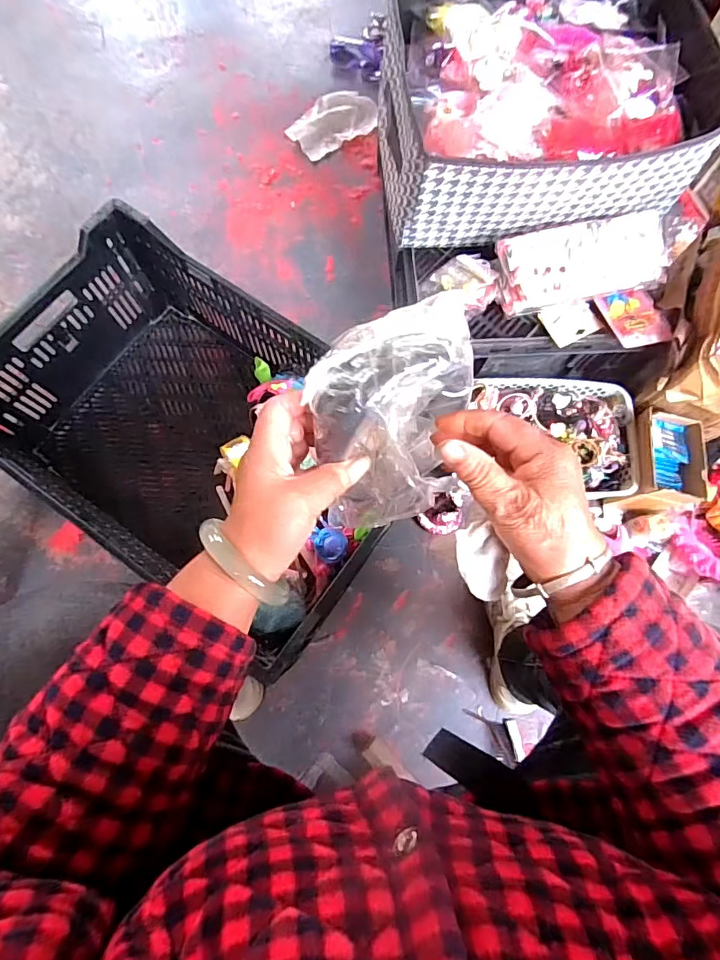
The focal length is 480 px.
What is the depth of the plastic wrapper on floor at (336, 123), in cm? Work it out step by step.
Edge pixels: (293, 143), (373, 100)
Physical span ≈ 19.8 cm
Span in the image = √((373 − 293)² + (143 − 100)²) = 91 px
Distance from the camera = focal length × physical span / span in the image = 480 × 19.8 / 91 = 104.4 cm
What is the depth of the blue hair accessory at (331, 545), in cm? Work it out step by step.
Edge pixels: (329, 526), (329, 565)
Physical span ≈ 5.4 cm
Span in the image = 565 − 526 = 39 px
Distance from the camera = focal length × physical span / span in the image = 480 × 5.4 / 39 = 66.5 cm
